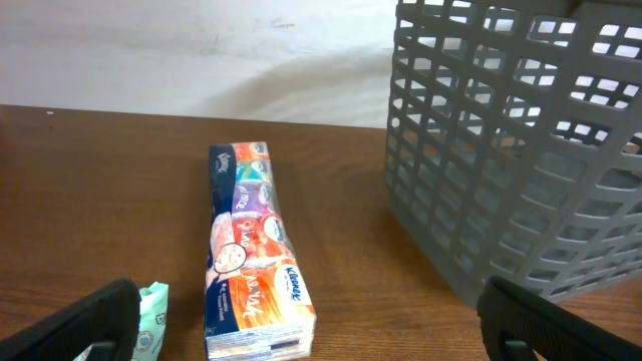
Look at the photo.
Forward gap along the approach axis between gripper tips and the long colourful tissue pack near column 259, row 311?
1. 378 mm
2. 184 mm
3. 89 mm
3
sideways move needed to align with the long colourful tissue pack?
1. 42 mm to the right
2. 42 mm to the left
2
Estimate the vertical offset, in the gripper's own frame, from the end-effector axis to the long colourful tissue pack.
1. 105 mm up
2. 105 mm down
2
